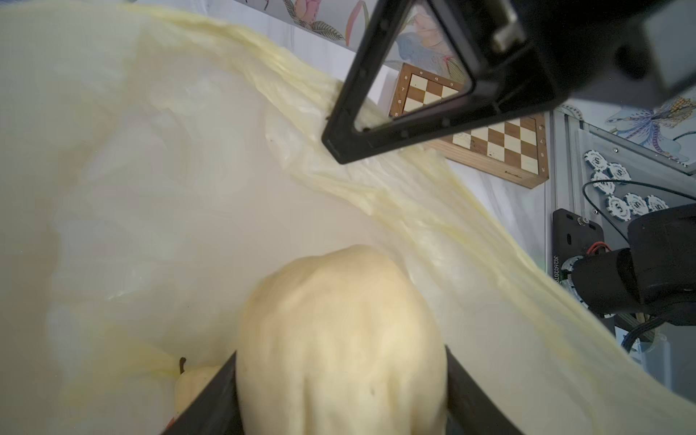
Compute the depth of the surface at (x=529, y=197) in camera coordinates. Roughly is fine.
36 centimetres
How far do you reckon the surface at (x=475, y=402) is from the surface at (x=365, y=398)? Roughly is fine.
3 centimetres
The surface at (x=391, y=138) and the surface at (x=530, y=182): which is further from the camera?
The surface at (x=530, y=182)
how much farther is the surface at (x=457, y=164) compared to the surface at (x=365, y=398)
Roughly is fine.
30 centimetres
